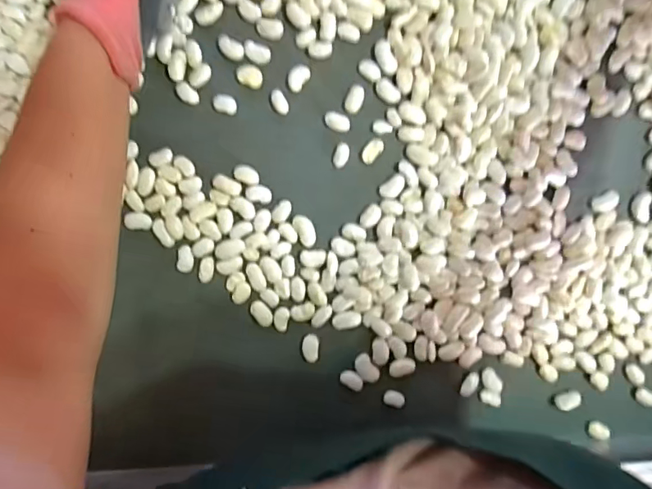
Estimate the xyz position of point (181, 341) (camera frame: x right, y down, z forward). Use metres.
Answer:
(-0.118, 0.079, 0.402)

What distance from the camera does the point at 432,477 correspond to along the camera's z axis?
243 mm

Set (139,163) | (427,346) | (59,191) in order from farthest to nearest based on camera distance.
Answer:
(427,346) → (139,163) → (59,191)

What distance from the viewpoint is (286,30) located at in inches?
15.48

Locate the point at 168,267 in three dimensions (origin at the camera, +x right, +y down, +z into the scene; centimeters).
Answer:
(-12.9, 1.8, 40.3)

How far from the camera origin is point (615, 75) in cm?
42.9

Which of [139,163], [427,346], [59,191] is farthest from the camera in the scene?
[427,346]

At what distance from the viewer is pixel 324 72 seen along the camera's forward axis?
400 mm

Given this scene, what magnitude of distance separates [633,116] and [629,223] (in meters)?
0.088

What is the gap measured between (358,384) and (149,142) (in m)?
0.264

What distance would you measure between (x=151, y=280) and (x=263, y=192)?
116 millimetres

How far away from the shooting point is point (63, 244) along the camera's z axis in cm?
26.6

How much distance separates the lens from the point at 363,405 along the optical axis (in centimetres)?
43.2

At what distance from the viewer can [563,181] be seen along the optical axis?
1.412ft

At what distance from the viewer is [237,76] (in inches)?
15.49

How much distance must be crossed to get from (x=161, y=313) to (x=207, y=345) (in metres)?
0.046

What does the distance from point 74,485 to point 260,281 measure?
206 mm

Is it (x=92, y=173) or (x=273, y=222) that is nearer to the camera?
(x=92, y=173)

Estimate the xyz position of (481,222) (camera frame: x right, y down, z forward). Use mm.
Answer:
(126, -18, 424)

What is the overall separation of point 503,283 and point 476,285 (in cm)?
2.4

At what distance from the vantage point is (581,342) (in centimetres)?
44.4

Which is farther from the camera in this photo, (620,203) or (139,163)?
(620,203)

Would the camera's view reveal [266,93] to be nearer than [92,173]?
No
